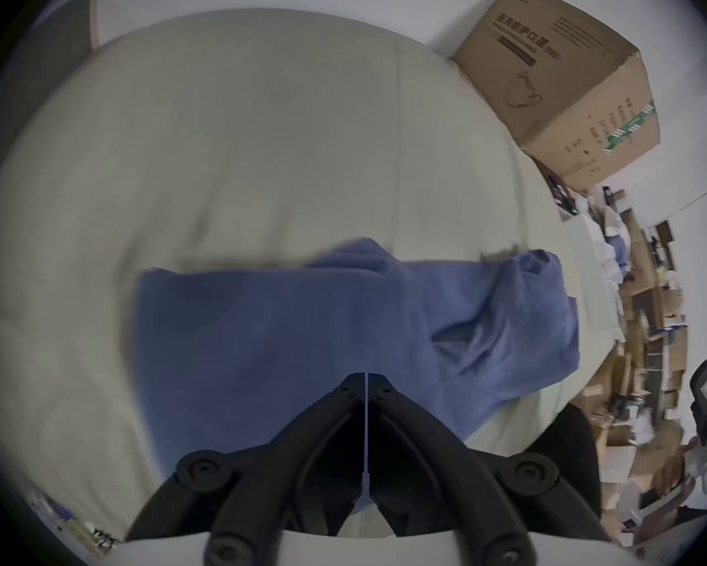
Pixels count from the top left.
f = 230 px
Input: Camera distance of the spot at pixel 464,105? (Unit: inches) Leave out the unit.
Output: 15.6
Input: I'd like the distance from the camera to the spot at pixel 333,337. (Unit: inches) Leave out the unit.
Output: 5.7
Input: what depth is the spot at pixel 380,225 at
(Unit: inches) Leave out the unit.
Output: 8.1
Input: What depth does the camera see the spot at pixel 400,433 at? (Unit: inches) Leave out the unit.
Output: 2.5
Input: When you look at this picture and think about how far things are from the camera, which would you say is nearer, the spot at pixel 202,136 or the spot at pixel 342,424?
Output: spot at pixel 342,424
